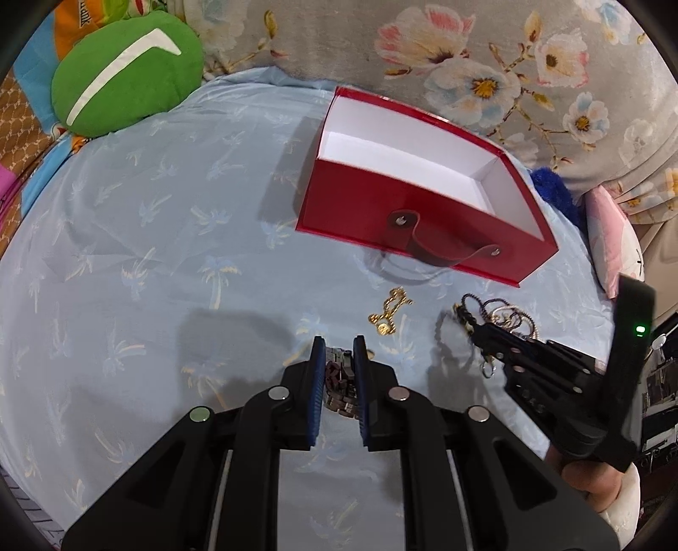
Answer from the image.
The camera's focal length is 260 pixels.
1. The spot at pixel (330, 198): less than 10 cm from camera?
Nope
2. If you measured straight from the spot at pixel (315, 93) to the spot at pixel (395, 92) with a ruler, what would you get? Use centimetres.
18.2
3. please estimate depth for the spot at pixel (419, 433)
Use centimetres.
5.5
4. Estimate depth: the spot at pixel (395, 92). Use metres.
0.478
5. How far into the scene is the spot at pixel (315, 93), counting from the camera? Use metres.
0.470
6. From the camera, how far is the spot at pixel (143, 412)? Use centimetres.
14.2
